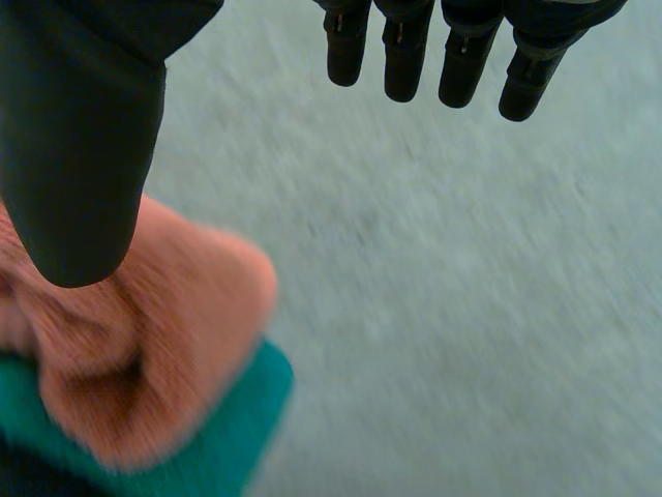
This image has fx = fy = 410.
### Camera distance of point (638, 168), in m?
0.632 m

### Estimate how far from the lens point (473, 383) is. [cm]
68.2 cm

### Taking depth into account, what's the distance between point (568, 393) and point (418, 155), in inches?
19.8 in

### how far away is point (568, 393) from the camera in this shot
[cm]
70.9 cm

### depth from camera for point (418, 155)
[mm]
587 mm

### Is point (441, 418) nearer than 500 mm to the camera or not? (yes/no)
no

